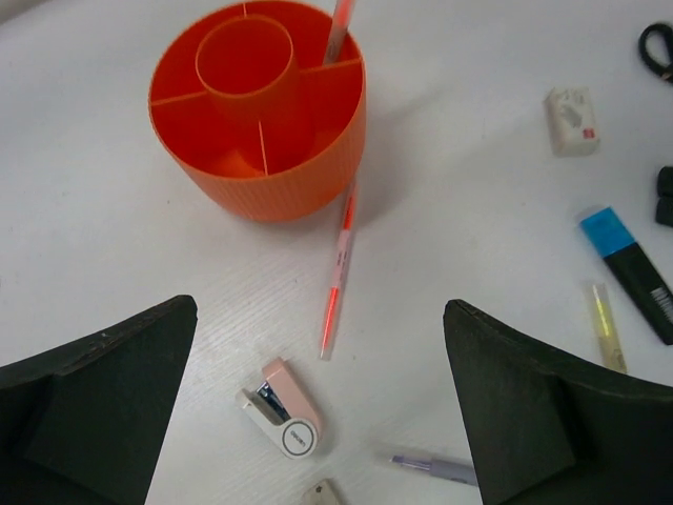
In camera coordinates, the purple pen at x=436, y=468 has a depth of 275 mm.
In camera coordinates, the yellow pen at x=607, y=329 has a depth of 293 mm.
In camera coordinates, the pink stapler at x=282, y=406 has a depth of 280 mm.
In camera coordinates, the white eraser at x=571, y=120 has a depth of 331 mm.
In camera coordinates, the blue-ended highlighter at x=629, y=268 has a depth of 294 mm.
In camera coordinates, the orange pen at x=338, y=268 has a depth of 325 mm.
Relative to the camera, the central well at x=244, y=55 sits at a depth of 275 mm.
